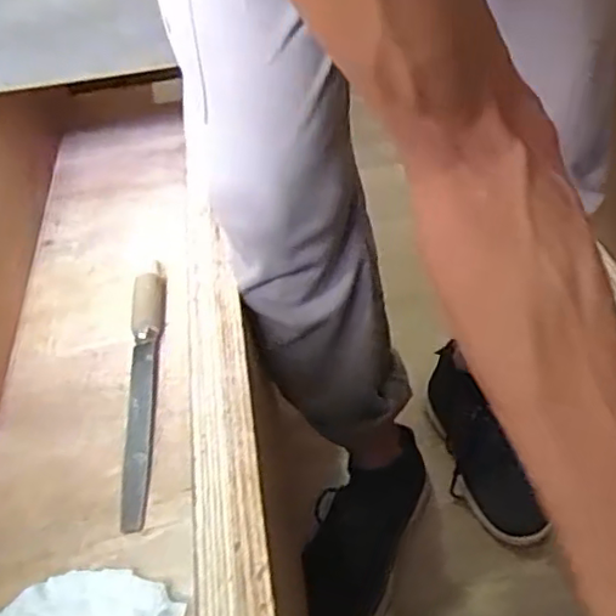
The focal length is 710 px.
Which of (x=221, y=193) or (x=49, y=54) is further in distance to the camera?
(x=49, y=54)

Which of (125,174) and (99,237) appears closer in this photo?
(99,237)

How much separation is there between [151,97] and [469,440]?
69.8 cm

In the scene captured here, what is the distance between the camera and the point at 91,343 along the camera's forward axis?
28.74 inches

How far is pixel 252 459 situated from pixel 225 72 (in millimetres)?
225

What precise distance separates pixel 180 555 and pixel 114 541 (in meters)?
0.06

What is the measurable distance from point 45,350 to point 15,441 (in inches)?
4.84

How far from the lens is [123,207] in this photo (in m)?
0.93

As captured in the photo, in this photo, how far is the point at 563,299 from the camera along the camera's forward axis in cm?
31.4

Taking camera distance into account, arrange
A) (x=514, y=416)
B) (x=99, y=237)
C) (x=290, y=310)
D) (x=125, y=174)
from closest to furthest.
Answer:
(x=514, y=416) < (x=290, y=310) < (x=99, y=237) < (x=125, y=174)

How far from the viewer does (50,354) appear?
725mm

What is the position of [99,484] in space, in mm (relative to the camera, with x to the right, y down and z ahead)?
(-163, 142, 579)

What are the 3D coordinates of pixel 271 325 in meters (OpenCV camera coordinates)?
(-0.025, 0.014, 0.529)

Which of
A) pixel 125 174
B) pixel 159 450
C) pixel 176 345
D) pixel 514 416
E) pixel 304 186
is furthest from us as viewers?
pixel 125 174

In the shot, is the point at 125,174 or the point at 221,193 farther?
the point at 125,174

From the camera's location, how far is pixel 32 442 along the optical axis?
0.63 m

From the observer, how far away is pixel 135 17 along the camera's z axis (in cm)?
117.7

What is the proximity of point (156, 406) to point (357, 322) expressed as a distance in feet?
0.65

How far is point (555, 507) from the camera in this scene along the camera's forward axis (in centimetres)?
30.6

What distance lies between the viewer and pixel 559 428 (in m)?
0.31

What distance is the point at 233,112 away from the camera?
444 millimetres

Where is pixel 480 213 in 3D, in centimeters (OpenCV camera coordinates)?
(7.9, -4.2, 32.0)

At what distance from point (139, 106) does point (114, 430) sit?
2.128 feet
